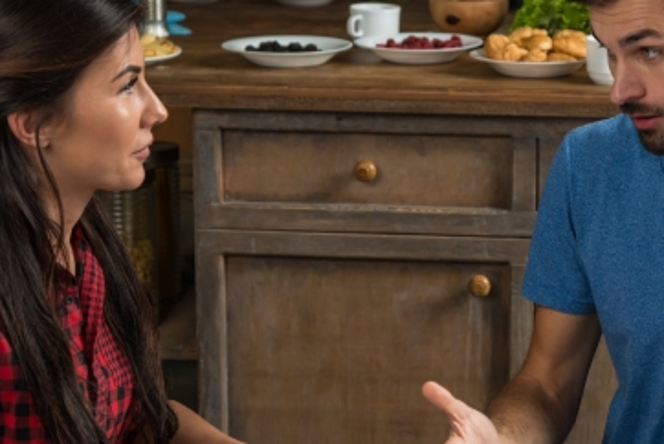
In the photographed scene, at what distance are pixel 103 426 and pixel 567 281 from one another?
59 centimetres

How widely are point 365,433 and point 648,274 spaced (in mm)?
1305

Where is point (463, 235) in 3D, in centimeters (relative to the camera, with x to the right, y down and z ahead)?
(24, 3, 289)

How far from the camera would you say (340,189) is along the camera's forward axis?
9.62 feet

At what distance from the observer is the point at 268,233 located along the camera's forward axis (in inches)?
116

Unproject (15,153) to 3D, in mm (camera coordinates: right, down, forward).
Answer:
(-326, -71, 1657)

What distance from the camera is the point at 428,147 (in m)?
2.88

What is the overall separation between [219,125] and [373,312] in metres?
0.45

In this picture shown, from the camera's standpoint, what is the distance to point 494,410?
72.2 inches

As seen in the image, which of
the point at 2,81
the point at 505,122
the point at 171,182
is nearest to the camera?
the point at 2,81

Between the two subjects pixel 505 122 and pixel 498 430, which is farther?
pixel 505 122

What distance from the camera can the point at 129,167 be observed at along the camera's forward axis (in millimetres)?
1731

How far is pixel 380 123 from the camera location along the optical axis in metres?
2.88

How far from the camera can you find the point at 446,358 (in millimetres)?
2978

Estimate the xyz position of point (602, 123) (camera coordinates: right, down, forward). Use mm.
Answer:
(334, -121, 1941)

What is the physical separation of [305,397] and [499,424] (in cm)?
130

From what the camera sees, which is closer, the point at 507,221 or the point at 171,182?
the point at 507,221

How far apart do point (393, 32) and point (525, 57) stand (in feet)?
1.33

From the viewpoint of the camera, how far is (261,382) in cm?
305

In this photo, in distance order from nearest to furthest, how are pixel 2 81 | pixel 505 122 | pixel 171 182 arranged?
pixel 2 81 < pixel 505 122 < pixel 171 182

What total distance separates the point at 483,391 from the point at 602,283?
1.13m

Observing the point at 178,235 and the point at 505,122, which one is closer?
the point at 505,122

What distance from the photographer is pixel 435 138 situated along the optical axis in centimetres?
287
